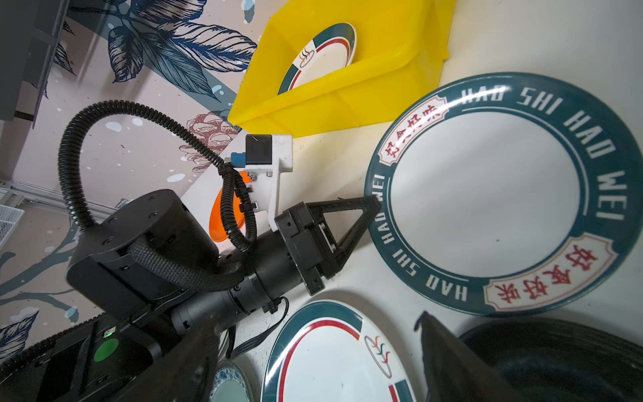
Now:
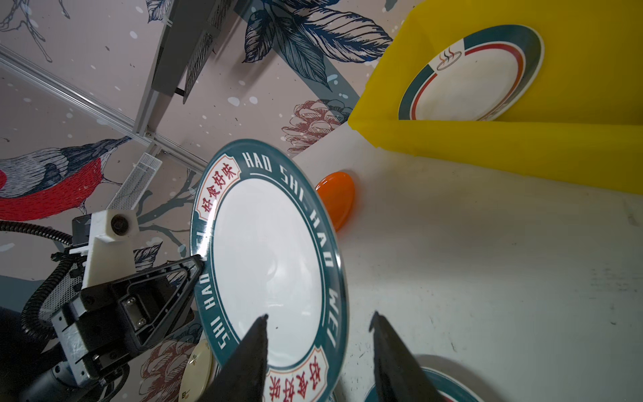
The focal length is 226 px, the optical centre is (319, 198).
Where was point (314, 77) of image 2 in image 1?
[198, 89]
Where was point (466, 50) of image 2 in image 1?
[317, 48]
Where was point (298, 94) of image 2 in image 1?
[187, 109]
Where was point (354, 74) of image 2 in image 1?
[236, 83]
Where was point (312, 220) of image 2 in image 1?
moved
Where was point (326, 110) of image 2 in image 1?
[220, 121]
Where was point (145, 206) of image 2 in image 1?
[5, 271]
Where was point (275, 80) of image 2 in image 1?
[157, 97]
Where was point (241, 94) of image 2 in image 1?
[121, 117]
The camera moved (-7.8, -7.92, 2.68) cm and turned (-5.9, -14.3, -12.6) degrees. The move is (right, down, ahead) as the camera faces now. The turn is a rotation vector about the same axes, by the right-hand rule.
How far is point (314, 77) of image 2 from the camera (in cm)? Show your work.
In image 1: (198, 89)
Lens distortion: small, but non-square pixels can throw off triangulation
Depth by eye: about 55.8 cm
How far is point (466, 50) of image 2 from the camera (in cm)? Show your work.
In image 1: (317, 48)
Lens distortion: small, but non-square pixels can throw off triangulation
Depth by eye: about 38.2 cm
